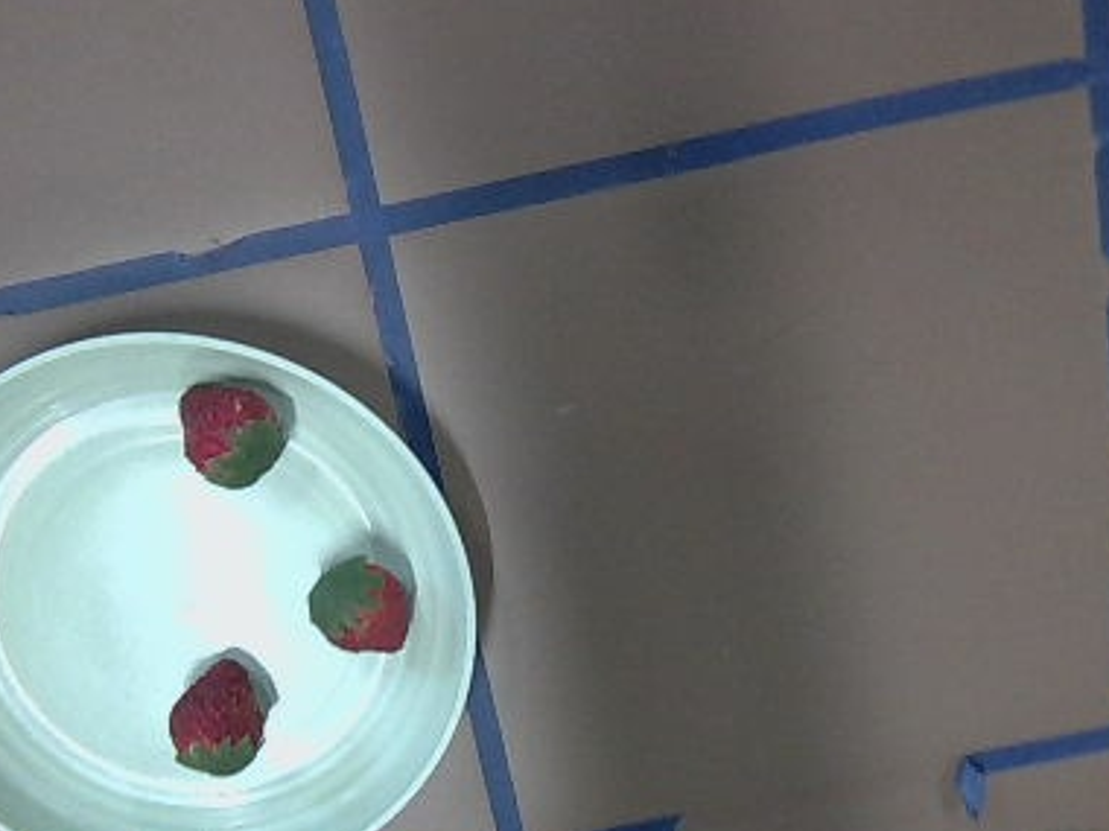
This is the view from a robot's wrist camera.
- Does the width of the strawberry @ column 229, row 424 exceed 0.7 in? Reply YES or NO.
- YES.
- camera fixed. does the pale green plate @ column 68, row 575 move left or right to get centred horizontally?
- Right.
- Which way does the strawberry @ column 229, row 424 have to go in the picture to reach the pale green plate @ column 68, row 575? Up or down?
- Down.
